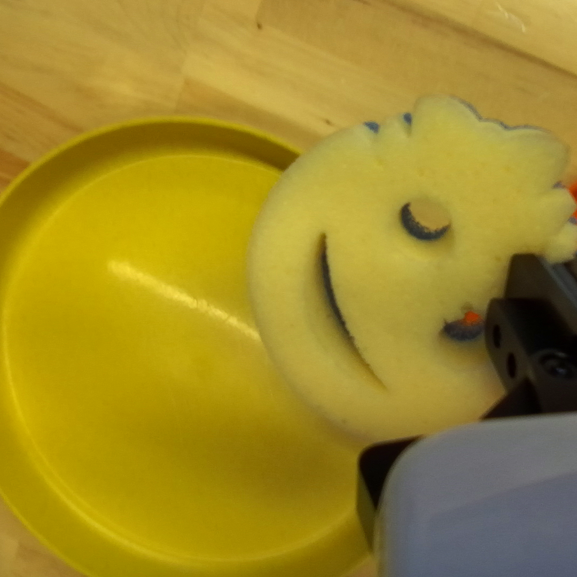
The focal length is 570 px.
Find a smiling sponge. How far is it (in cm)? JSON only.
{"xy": [369, 289], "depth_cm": 16.6}
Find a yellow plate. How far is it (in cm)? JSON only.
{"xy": [114, 352], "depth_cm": 30.3}
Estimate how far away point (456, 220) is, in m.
0.15
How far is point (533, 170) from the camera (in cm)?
14.3
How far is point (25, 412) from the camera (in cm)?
31.2
